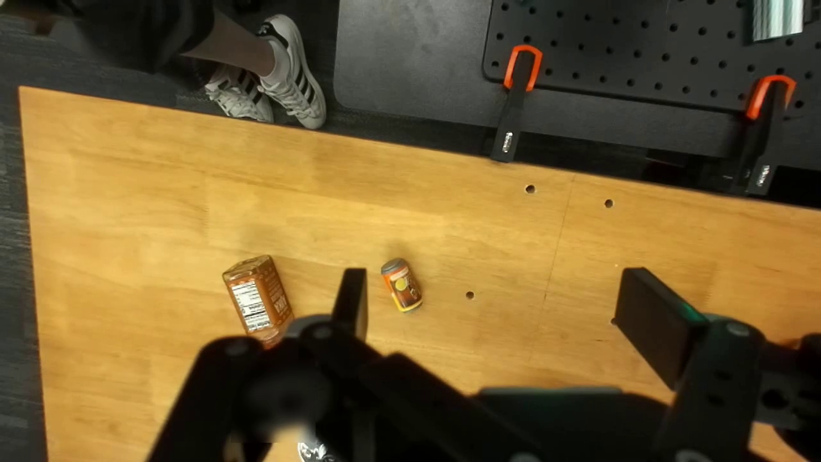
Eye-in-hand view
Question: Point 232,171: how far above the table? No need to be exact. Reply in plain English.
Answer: Point 232,171 is 0 cm above the table.

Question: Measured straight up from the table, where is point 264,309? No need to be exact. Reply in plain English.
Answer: Measured up from the table, point 264,309 is at 4 cm.

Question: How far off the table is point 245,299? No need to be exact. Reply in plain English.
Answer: Measured up from the table, point 245,299 is at 4 cm.

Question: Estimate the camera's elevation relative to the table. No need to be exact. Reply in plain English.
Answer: The lens's height over the table is 49 cm.

